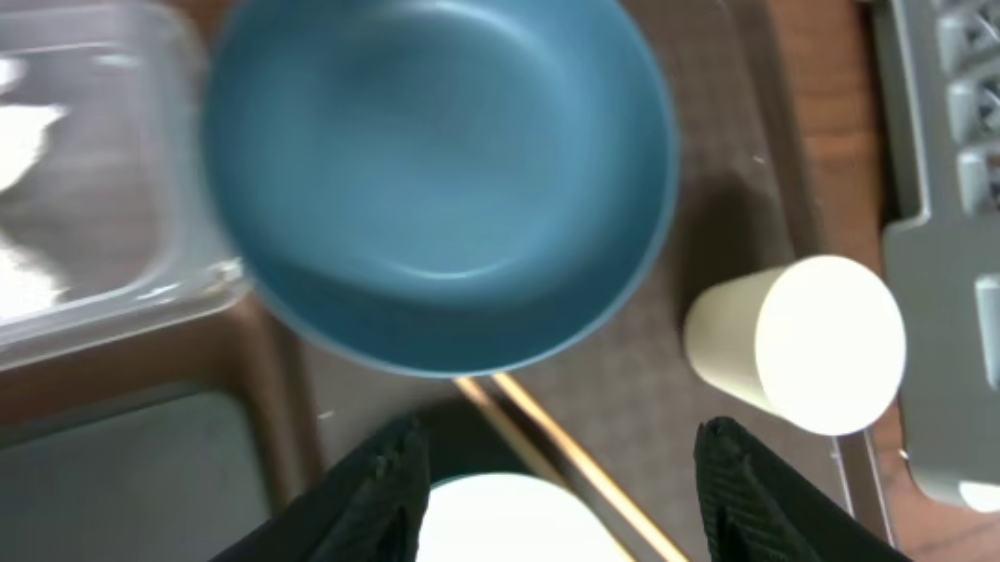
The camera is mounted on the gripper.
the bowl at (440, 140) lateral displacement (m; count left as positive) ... 0.059
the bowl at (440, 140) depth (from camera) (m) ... 0.300
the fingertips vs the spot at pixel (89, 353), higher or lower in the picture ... lower
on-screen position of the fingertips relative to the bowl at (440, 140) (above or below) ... below
